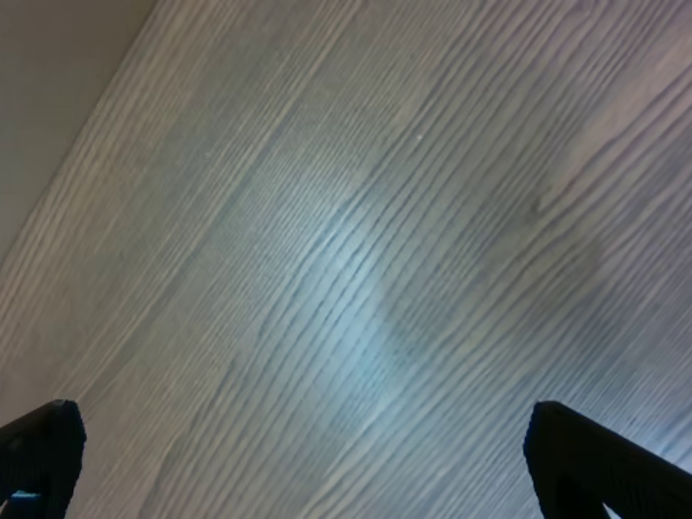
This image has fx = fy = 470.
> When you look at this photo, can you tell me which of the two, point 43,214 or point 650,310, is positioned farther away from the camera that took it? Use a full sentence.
From the camera's viewpoint, the farther of point 43,214 and point 650,310 is point 43,214.
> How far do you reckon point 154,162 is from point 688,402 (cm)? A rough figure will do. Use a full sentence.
The estimated distance from point 688,402 to point 154,162 is 45cm.
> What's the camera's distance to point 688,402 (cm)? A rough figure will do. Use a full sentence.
The range from the camera to point 688,402 is 35cm.
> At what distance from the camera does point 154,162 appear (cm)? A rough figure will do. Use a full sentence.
Point 154,162 is at a depth of 41cm.
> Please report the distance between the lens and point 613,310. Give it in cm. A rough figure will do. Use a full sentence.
From the viewpoint of this photo, point 613,310 is 36cm away.
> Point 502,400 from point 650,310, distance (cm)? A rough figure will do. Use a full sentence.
Point 502,400 and point 650,310 sit about 12cm from each other.
